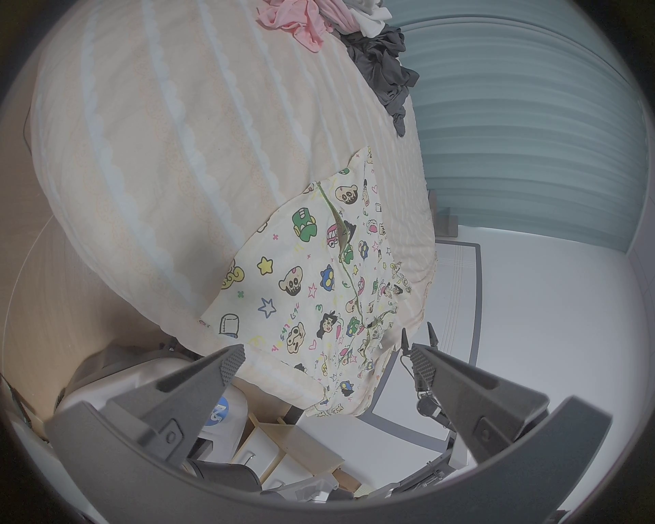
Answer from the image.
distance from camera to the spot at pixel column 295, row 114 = 21 centimetres
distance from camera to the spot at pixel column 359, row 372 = 45 centimetres
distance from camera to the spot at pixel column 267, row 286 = 22 centimetres
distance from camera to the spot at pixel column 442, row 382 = 6 centimetres
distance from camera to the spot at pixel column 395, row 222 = 60 centimetres
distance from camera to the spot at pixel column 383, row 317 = 57 centimetres
